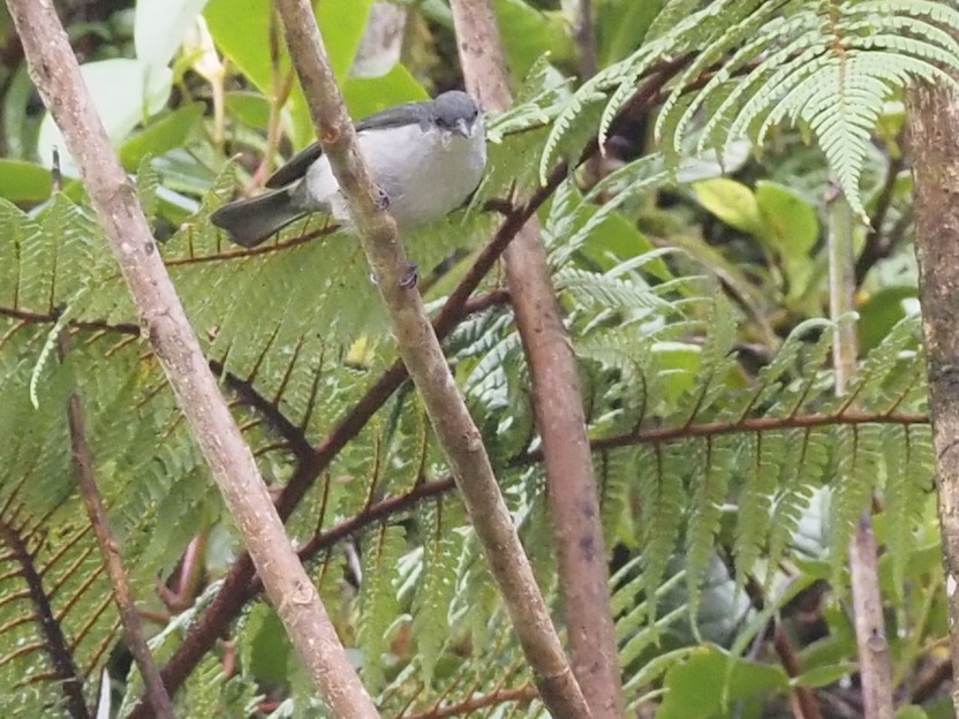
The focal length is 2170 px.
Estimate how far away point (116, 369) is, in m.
0.830
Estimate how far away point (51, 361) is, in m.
0.817
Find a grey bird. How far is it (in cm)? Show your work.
Location: (397, 166)
Edge pixels: (217, 224), (483, 133)
Size in the image = sqrt((483 - 217)^2 + (224 - 133)^2) = 281 px
Real size: about 12.5 cm
Distance from the camera = focal length * real size / size in the image = 2170 * 12.5 / 281 = 96.5 cm
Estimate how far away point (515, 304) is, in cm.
84.9
